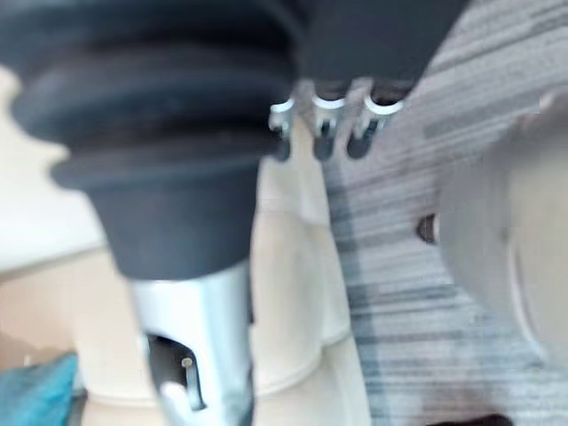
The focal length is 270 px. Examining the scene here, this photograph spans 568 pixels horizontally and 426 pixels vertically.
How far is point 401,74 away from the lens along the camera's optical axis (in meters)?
0.08

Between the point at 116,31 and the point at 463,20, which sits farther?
the point at 463,20

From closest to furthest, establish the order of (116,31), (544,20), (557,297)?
(116,31)
(557,297)
(544,20)

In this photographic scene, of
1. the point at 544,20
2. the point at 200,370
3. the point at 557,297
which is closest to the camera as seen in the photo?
the point at 200,370

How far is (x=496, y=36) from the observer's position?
1.698ft

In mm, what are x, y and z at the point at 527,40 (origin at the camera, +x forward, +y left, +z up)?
(492, -483, 348)

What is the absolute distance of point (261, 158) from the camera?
0.06m

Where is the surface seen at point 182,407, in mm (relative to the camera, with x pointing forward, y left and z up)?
(68, 24, -48)

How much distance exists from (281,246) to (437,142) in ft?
1.50

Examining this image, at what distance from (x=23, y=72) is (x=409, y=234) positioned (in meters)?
0.60

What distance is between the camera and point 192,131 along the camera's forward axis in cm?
5.2

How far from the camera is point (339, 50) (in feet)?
0.23

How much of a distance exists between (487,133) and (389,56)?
1.933 ft

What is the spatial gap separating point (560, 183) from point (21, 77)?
0.887ft

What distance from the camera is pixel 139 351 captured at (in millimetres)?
300

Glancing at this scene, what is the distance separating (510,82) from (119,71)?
70.1 centimetres

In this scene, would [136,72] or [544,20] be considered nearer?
[136,72]

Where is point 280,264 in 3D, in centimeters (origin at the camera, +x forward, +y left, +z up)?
(28.1, -0.5, -4.4)

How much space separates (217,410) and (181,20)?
86mm

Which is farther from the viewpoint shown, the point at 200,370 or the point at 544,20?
the point at 544,20

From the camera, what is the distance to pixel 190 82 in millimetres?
48

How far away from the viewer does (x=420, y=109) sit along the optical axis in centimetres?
56.7

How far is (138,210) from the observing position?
5.7 centimetres
